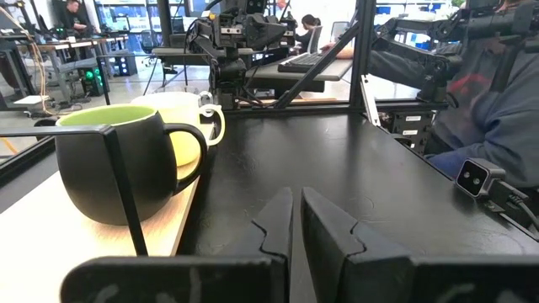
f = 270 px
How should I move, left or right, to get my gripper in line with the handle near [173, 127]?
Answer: Left
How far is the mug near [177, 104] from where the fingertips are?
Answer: 30.2 cm
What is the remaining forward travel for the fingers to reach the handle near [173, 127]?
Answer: 17.9 cm
